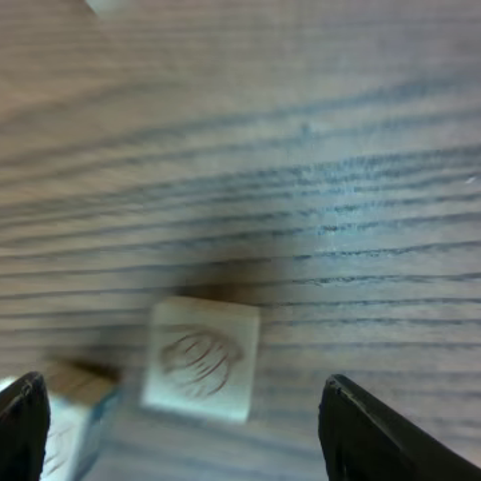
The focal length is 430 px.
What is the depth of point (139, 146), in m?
0.159
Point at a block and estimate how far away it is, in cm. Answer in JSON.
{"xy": [205, 332], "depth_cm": 15.1}
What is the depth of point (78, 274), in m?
0.160
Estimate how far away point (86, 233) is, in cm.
16.0
